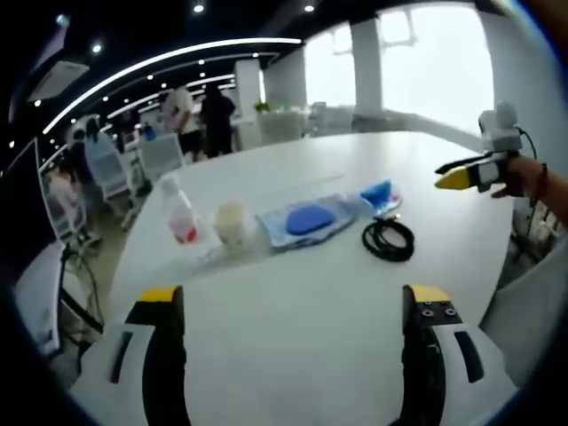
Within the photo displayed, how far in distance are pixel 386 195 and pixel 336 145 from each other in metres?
0.623

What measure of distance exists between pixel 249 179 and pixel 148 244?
1.311 ft

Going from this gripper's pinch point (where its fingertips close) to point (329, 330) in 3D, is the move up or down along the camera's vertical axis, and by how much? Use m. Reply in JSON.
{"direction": "down", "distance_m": 0.110}

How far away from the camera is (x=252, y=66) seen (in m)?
4.334

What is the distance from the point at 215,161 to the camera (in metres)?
0.898

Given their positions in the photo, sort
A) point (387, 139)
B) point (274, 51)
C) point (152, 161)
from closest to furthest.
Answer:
1. point (387, 139)
2. point (152, 161)
3. point (274, 51)

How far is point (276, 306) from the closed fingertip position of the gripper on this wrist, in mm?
154

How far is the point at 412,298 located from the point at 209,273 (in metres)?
0.316

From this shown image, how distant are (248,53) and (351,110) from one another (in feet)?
12.013

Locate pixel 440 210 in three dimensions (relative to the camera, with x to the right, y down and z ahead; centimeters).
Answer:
(41.0, 0.7, 39.8)

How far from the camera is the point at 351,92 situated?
9.293 ft

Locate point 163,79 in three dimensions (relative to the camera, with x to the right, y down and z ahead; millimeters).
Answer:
(-3759, -3796, 3591)

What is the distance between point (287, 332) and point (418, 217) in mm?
390

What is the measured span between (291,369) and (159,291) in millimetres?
183

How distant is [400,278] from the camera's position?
259 mm

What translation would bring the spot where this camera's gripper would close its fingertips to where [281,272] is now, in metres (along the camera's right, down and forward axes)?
(-0.013, 0.057, 0.177)

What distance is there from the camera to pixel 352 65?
2.494m

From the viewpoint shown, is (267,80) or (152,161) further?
(267,80)

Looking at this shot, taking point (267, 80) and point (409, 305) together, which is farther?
point (267, 80)

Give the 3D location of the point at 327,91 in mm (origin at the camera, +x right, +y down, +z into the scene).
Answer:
(762, -2421, 3335)

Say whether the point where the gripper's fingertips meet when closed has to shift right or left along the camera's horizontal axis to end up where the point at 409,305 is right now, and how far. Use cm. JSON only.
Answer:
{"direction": "right", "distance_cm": 6.7}

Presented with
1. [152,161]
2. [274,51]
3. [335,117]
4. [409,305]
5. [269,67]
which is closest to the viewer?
[409,305]

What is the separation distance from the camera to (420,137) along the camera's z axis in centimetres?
131.9

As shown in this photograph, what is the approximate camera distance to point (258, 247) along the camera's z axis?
1.174 ft

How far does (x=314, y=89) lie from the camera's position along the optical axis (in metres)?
3.641

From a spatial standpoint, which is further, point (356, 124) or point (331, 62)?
point (331, 62)

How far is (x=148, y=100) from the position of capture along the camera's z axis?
397.4cm
